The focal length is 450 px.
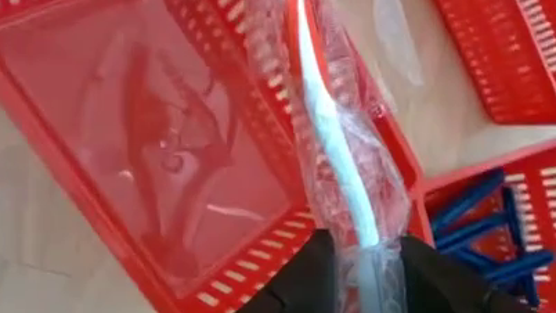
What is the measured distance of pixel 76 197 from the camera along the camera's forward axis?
0.119 meters

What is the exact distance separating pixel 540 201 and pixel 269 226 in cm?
18.7

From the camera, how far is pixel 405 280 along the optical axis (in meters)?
0.086

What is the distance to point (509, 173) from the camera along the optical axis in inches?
11.22

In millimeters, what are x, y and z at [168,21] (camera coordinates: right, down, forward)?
(-47, -58, 202)

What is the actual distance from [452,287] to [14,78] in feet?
0.544

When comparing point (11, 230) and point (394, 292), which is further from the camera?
point (11, 230)

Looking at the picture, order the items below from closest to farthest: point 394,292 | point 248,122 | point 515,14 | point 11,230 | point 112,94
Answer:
1. point 394,292
2. point 11,230
3. point 112,94
4. point 248,122
5. point 515,14

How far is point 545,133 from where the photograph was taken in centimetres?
33.3

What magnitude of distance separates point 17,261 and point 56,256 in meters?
0.012

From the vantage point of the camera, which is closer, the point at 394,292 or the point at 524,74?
the point at 394,292

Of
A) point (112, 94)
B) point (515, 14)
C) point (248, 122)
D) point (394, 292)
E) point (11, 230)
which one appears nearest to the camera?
point (394, 292)

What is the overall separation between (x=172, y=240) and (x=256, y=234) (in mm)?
38

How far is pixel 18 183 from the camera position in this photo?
16.6 cm

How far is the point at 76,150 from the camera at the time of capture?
0.176 m

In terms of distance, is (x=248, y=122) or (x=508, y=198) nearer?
(x=248, y=122)

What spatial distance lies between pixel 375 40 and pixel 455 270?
208mm

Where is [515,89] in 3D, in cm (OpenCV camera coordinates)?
(15.2, -4.3, 27.4)

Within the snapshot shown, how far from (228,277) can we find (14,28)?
0.407 ft

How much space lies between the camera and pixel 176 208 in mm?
190

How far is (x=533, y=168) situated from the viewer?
0.275 m

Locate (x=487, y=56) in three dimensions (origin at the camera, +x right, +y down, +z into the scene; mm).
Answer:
(136, -65, 281)

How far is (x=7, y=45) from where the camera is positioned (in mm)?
172
